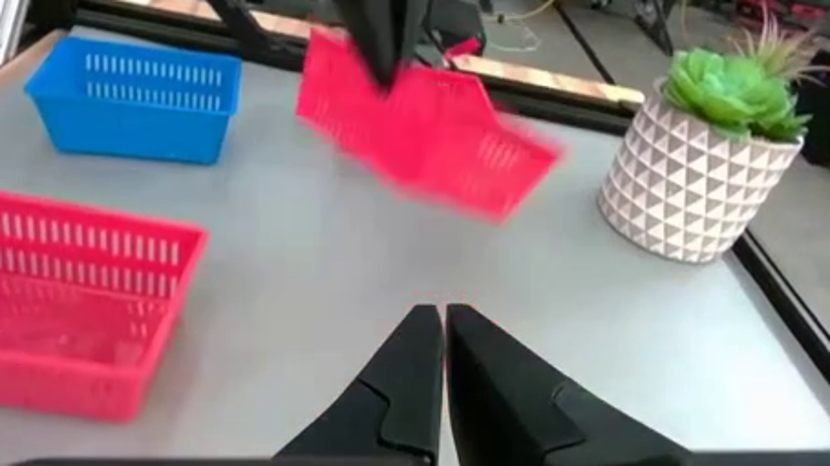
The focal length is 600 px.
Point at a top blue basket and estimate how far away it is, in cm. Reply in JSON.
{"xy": [99, 81], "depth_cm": 52.5}
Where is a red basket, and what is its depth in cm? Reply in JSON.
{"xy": [6, 304], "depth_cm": 34.0}
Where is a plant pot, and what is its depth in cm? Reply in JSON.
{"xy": [691, 178], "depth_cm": 47.8}
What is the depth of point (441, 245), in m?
0.474
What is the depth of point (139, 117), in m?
0.451
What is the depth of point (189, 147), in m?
0.476
